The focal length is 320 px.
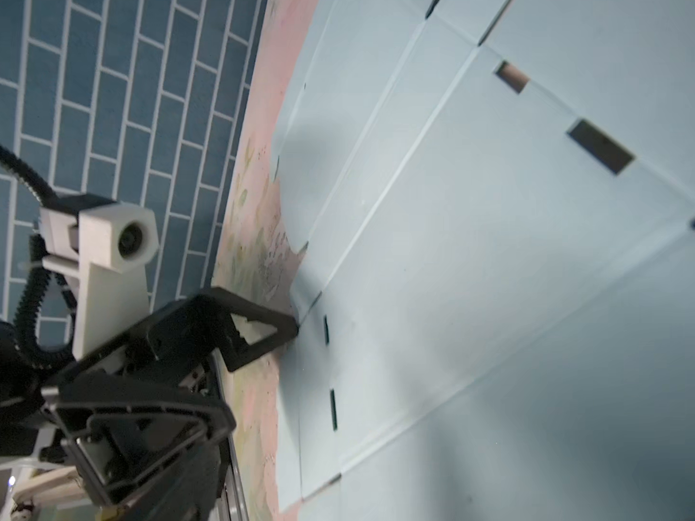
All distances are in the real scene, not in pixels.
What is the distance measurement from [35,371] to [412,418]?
0.819ft

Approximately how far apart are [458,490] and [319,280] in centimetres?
13.7

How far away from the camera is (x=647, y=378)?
0.07 m

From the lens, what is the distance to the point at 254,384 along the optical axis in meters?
0.31

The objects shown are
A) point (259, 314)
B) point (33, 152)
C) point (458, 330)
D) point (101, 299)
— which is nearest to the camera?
point (458, 330)

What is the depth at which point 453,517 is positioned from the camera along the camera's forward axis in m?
0.10

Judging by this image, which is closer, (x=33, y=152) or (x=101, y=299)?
(x=101, y=299)

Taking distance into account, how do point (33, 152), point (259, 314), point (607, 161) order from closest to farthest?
1. point (607, 161)
2. point (259, 314)
3. point (33, 152)

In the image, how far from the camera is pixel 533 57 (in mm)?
105

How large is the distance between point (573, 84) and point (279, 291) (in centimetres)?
24.1

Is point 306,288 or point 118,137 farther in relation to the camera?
point 118,137

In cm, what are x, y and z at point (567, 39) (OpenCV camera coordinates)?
(6.6, -6.2, 9.7)

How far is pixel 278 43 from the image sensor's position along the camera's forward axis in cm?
43.3

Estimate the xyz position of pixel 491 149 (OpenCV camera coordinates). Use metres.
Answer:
(0.050, -0.035, 0.111)

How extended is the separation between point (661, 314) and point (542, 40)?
0.275 ft

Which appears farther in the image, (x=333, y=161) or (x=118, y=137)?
(x=118, y=137)

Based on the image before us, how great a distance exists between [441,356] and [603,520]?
5.5cm

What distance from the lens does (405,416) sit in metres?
0.12

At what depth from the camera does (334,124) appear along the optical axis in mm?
228

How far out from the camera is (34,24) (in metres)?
0.48

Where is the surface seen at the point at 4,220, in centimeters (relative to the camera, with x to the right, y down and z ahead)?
(-53.5, -5.8, 52.2)

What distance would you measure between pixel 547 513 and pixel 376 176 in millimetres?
139

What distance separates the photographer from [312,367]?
0.21 meters
